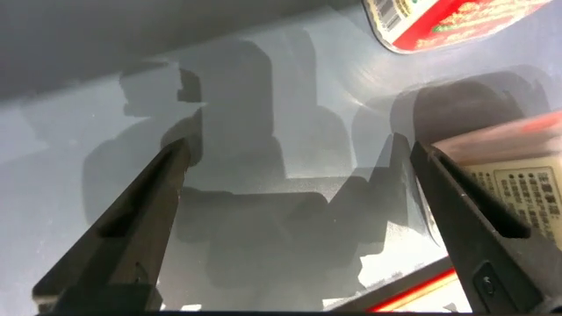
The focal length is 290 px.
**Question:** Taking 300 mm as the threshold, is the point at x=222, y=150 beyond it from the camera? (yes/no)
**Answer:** no

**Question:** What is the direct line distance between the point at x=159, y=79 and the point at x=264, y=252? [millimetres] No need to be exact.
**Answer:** 90 mm

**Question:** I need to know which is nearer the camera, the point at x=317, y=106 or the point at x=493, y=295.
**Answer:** the point at x=493, y=295

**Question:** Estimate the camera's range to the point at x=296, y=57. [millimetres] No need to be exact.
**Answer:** 136 mm

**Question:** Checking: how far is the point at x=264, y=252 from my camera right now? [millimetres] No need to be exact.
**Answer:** 123 mm

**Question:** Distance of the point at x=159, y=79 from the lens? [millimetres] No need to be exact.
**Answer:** 127 mm

